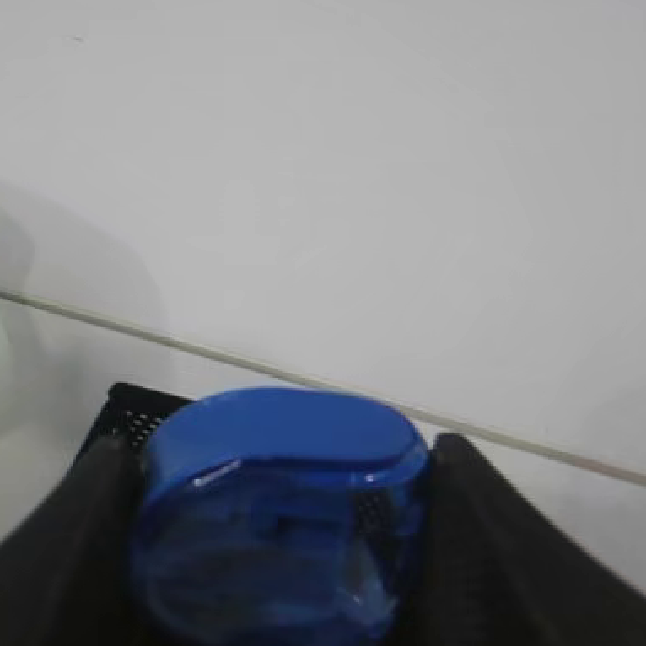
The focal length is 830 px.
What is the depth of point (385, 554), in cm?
11.1
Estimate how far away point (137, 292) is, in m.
0.317
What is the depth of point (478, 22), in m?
0.433
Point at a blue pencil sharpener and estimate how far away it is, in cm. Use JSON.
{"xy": [275, 535], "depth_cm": 10.9}
